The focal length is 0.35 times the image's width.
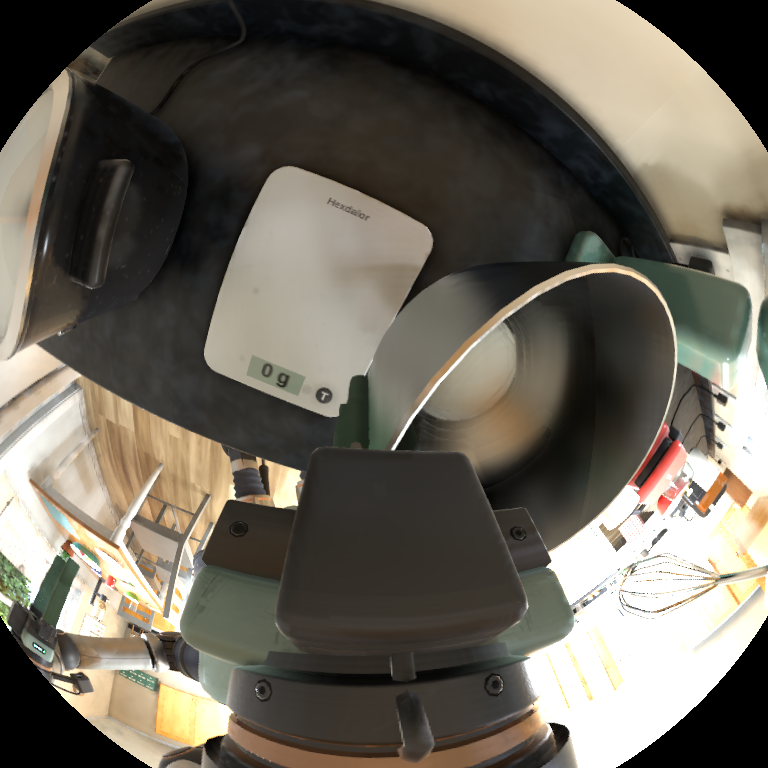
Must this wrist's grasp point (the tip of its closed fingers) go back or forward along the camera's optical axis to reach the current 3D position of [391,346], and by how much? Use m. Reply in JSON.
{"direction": "back", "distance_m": 0.039}

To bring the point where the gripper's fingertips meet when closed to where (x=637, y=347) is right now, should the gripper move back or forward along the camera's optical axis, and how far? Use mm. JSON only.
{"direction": "back", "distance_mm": 48}

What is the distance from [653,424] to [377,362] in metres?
0.200

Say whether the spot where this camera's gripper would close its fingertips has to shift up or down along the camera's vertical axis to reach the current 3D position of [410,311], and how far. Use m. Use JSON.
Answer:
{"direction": "up", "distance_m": 0.040}

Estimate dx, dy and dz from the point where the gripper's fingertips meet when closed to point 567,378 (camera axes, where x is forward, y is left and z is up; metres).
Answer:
(0.041, -0.176, 0.008)

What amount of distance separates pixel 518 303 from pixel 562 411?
206 millimetres

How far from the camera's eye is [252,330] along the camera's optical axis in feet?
0.781

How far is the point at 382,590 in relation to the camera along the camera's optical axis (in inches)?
0.98

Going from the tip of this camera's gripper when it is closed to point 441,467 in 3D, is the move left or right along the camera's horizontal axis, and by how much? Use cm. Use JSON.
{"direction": "right", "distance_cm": 1.7}

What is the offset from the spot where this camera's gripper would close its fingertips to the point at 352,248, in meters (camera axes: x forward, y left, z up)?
(0.051, 0.021, 0.123)

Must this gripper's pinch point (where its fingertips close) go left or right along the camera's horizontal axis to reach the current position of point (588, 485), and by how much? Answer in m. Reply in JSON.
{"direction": "right", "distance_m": 0.177}

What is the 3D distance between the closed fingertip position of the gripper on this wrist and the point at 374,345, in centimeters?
10.1

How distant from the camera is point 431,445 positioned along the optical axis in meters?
0.242

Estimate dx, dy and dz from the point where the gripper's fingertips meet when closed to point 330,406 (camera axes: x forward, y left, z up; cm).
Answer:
(11.5, 5.0, -2.1)

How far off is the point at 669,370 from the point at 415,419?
20.7cm

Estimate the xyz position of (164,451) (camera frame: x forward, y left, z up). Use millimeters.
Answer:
(1317, 1431, -440)

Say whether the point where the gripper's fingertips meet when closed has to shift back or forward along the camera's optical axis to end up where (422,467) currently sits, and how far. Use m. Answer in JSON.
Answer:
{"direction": "back", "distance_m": 0.122}

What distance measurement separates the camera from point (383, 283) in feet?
0.777

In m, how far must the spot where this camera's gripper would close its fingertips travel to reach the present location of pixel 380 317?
0.105

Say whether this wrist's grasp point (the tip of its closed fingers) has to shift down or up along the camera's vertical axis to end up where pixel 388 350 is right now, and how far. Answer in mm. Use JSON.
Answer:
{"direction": "up", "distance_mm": 19}
